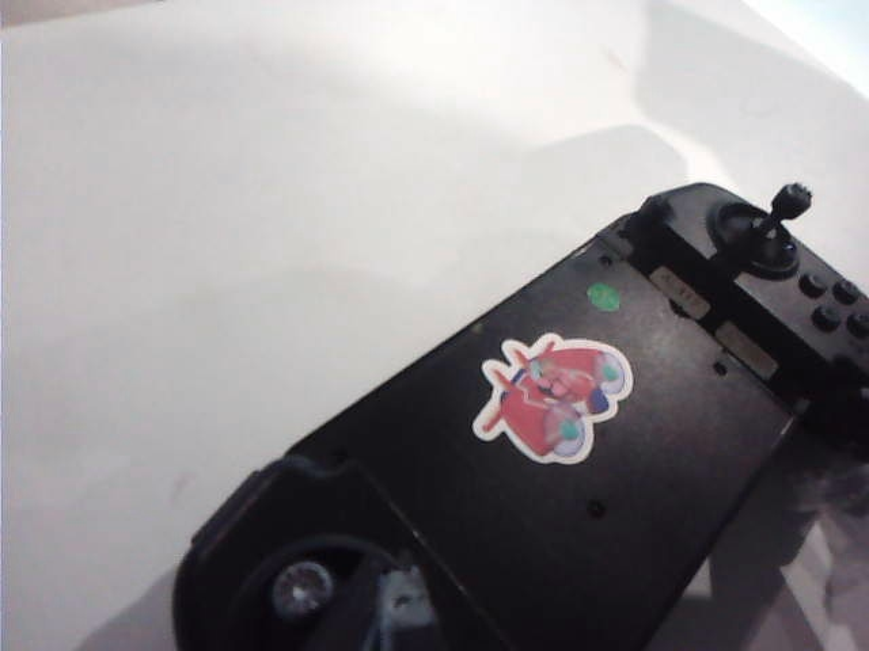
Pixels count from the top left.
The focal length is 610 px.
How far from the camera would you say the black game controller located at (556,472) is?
About 0.146 m.

